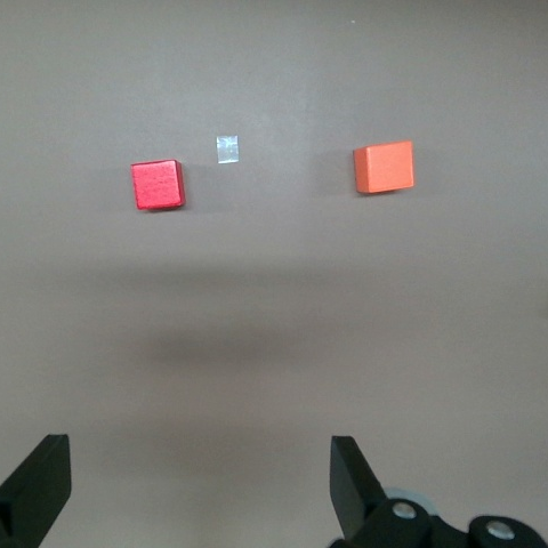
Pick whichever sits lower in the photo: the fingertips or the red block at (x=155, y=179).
The fingertips.
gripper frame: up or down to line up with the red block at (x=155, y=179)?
Up.
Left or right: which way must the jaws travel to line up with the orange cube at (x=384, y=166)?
Right.
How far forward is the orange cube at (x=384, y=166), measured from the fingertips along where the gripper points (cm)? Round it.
32 cm.
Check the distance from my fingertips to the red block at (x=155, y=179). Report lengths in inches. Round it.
14 in.
